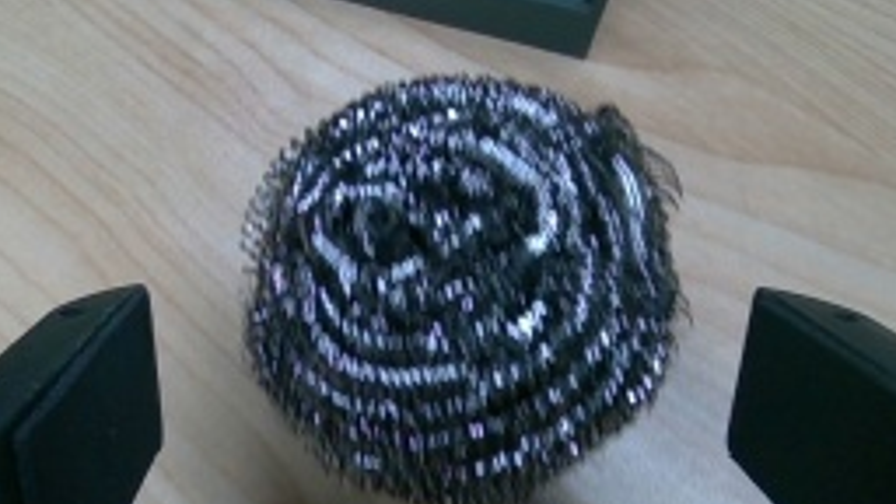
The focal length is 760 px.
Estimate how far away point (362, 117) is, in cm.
10.5
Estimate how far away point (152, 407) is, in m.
0.096
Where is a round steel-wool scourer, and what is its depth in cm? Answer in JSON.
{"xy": [460, 292], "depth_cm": 9.5}
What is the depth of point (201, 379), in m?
0.137
